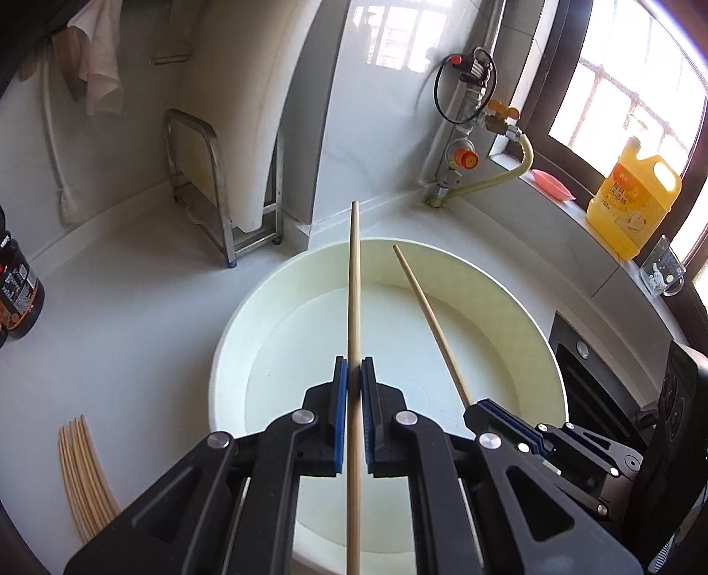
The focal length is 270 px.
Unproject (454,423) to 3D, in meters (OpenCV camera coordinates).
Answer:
(0.090, 0.114, 0.212)

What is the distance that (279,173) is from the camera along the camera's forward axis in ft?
0.872

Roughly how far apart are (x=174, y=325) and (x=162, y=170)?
0.906 ft

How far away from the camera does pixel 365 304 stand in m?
0.274

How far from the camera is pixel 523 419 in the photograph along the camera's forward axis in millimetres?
217

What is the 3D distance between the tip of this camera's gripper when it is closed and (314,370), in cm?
10.1

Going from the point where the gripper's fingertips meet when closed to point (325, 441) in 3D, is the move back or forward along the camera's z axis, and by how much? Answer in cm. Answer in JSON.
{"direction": "back", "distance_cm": 5.9}

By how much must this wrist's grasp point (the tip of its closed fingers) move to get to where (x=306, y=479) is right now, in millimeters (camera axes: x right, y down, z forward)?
(-34, 100, 34)

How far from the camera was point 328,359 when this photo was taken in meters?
0.231

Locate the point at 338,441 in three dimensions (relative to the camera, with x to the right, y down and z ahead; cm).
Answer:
(-0.4, 4.3, 7.2)

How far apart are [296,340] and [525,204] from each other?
1.441ft

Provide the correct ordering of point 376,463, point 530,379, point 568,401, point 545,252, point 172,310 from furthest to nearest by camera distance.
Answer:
point 545,252, point 568,401, point 172,310, point 530,379, point 376,463

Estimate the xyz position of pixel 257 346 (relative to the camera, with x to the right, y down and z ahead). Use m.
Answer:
(-0.080, 0.042, 0.216)

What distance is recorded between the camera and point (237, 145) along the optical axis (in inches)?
7.48

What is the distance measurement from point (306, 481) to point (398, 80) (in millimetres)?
404

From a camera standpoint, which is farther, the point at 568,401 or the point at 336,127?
the point at 568,401

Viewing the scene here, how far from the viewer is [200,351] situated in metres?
0.234

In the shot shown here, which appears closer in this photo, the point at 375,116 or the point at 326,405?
the point at 326,405

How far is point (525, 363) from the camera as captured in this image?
236 mm

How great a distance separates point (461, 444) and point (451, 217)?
483 mm

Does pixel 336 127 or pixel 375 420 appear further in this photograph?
pixel 336 127

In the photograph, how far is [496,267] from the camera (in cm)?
41.4

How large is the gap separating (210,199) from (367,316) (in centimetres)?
21.9

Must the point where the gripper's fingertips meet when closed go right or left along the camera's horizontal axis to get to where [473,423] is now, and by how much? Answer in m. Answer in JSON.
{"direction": "right", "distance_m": 0.074}

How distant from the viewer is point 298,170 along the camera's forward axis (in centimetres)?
27.2

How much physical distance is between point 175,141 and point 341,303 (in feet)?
1.110

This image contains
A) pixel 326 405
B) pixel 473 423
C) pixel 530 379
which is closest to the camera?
pixel 326 405
